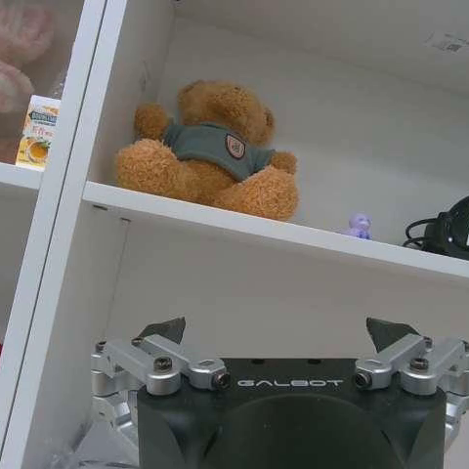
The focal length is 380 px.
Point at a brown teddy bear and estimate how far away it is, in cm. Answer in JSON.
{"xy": [207, 160], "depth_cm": 47.6}
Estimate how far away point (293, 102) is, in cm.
62.8
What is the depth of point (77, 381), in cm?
46.8
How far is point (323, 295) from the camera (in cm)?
61.8
